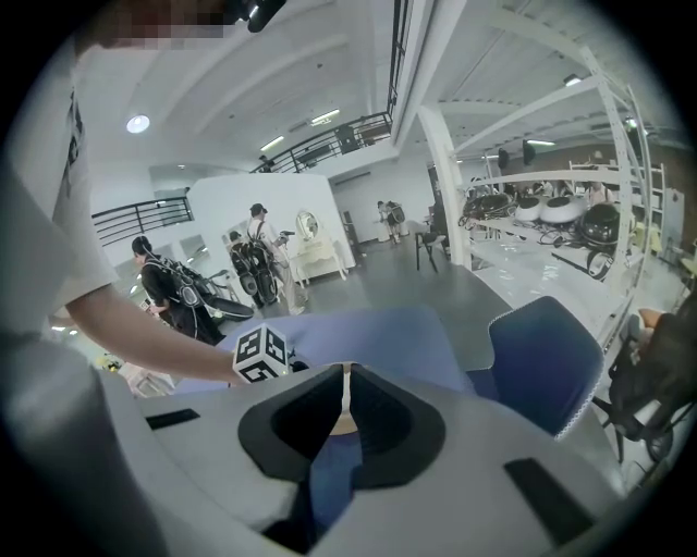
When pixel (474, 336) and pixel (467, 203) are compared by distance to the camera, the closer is pixel (474, 336).
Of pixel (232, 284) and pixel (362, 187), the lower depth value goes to pixel (232, 284).
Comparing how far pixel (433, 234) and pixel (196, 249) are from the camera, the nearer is pixel (433, 234).
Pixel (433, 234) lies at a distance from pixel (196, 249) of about 663 cm.
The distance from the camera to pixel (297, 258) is 326 cm.
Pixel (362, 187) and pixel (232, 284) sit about 467 cm from each other.
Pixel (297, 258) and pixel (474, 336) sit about 312 cm from each other.
